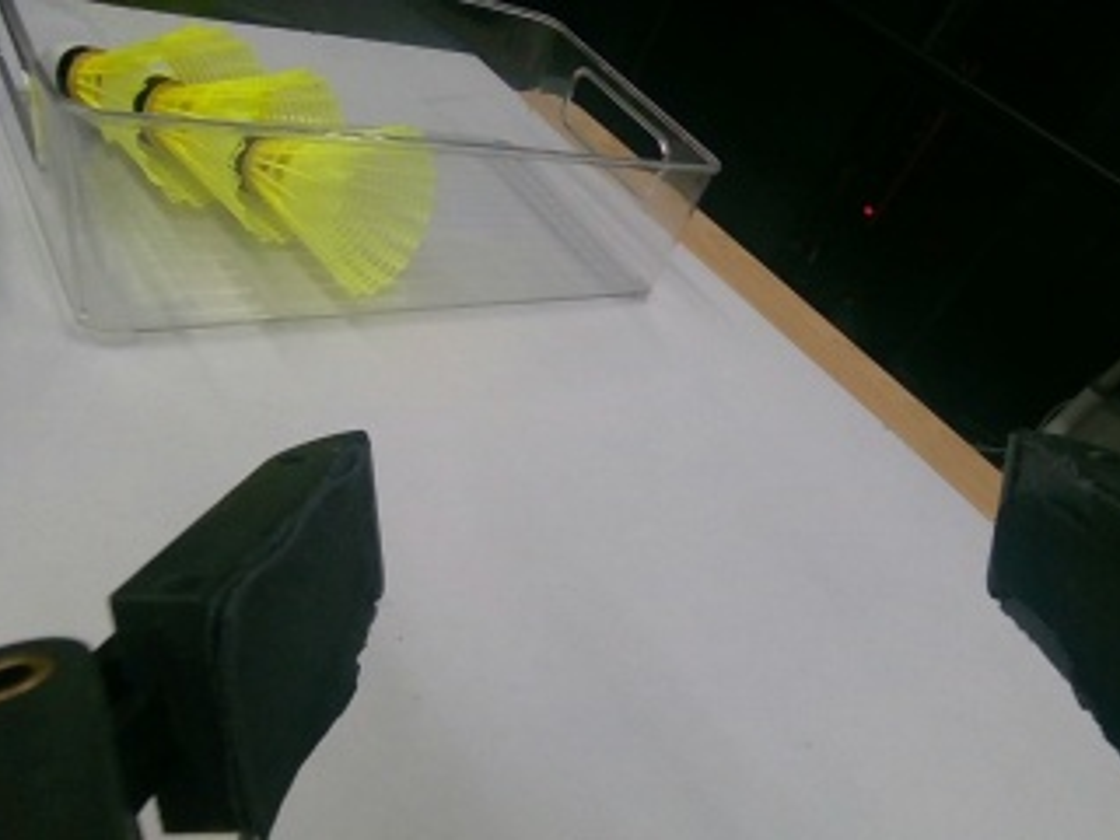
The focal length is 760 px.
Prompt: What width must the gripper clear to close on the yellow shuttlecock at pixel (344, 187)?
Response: ~5.2cm.

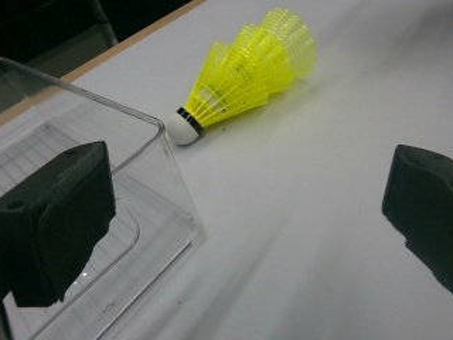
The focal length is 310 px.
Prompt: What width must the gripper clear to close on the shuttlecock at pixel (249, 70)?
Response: ~6.0cm.

